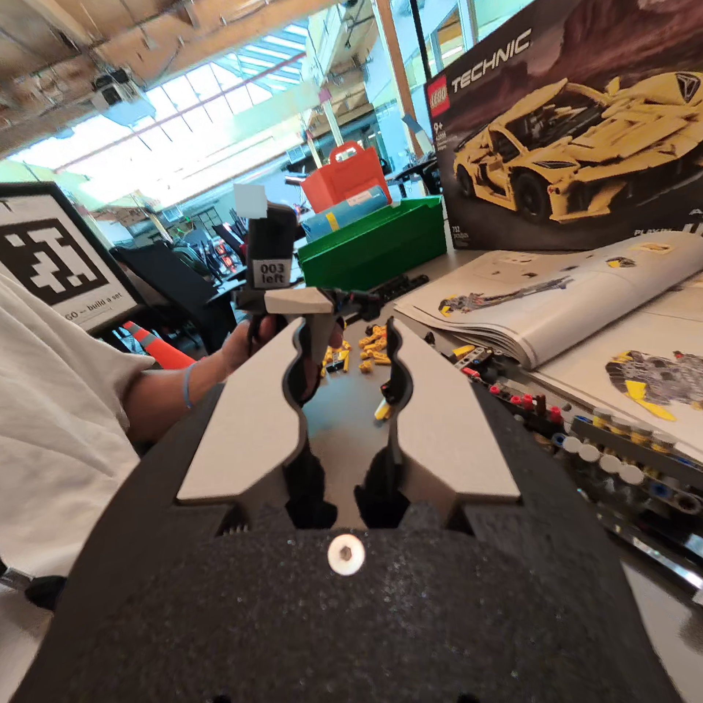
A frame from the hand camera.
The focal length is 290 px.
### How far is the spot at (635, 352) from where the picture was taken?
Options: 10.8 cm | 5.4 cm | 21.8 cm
21.8 cm

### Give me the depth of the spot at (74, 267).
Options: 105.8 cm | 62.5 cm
62.5 cm

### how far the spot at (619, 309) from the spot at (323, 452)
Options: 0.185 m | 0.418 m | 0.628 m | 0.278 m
0.278 m

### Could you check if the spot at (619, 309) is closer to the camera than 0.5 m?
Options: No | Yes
Yes

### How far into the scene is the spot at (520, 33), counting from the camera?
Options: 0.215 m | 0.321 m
0.321 m

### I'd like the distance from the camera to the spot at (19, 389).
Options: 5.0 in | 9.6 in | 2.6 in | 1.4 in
9.6 in

